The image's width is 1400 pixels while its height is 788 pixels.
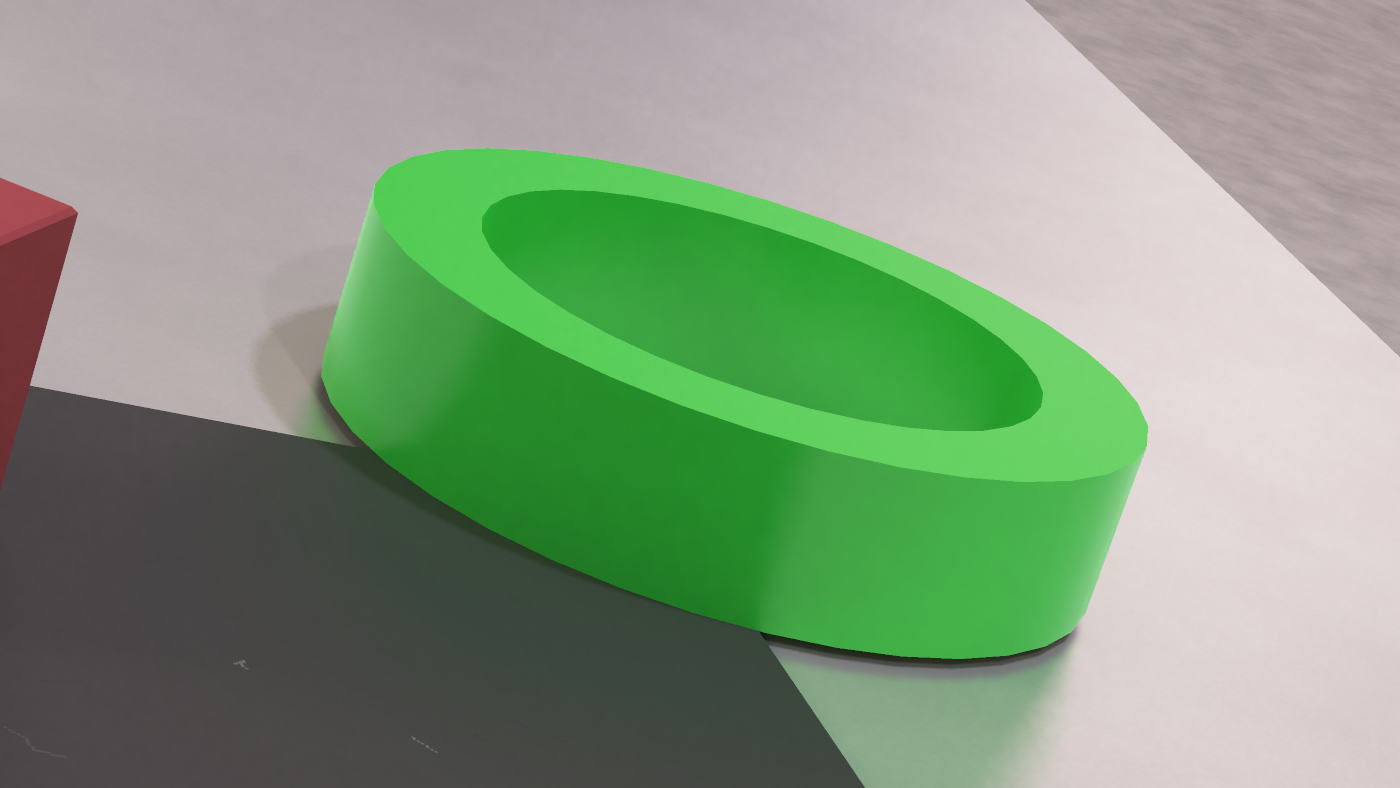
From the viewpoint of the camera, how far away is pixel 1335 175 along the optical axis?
388.7cm

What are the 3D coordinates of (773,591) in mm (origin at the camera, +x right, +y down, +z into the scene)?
(9, 23, 502)

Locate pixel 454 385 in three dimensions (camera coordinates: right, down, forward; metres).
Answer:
(-0.030, -0.001, 0.509)

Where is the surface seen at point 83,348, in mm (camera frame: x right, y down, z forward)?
(-77, -6, 527)

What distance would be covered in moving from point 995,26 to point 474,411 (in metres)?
0.398

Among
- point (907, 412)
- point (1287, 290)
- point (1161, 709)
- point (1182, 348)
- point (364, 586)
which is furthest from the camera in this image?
point (1287, 290)

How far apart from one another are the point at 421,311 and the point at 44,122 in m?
0.119

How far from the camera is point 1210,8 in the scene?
4.478m

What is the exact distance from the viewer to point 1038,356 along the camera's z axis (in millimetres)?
563

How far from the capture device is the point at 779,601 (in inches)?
19.79

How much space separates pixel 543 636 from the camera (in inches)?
18.92

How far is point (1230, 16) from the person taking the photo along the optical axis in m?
4.471

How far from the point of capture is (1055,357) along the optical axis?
1.854 ft

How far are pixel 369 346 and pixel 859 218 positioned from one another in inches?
7.66

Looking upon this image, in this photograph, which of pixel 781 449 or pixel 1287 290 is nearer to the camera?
pixel 781 449

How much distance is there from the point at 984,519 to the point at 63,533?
11.3 centimetres

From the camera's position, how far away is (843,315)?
0.582 meters

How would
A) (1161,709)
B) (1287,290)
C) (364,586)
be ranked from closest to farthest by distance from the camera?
(364,586)
(1161,709)
(1287,290)

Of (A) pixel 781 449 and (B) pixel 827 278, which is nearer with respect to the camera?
(A) pixel 781 449

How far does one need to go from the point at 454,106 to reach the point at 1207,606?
17.9cm

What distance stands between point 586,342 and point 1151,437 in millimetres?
154

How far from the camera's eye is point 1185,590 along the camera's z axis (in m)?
0.573

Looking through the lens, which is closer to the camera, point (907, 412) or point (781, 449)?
point (781, 449)
